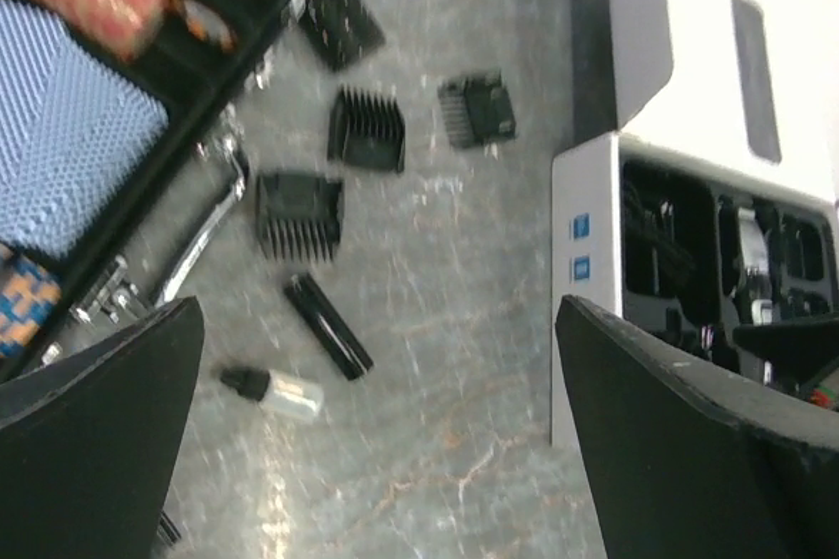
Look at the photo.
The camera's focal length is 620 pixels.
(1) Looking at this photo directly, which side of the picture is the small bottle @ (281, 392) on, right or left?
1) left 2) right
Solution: 1
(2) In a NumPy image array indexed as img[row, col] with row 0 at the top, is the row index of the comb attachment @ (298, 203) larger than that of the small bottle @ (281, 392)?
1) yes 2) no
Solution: 2
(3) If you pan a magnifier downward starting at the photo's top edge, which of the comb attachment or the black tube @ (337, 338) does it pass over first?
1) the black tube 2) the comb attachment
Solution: 2
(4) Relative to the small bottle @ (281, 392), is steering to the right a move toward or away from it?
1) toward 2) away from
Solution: 2
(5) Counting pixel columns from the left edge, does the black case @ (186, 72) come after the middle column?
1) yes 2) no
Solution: 2
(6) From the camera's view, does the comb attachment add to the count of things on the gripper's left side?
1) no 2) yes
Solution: 2
